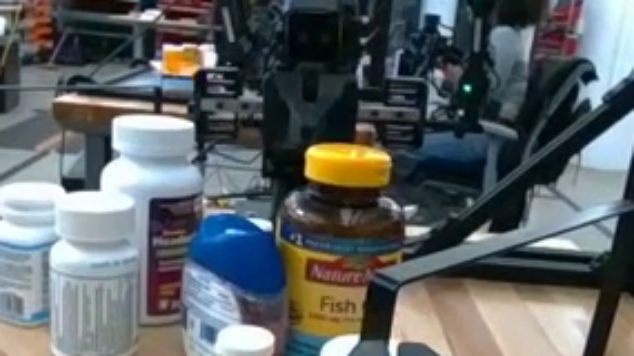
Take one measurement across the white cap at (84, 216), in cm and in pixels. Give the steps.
Real size ≈ 4.2 cm
Opposite edges: (56, 216), (134, 216)
Size in the image = 134 − 56 = 78 px
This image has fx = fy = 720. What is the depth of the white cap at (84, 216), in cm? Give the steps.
Distance from the camera = focal length × real size / size in the image = 720 × 4.2 / 78 = 38.8 cm
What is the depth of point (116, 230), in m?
0.41
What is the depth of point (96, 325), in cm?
41.2
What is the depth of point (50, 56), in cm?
489.4
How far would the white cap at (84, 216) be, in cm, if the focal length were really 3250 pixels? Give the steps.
Distance from the camera = focal length × real size / size in the image = 3250 × 4.2 / 78 = 175.0 cm
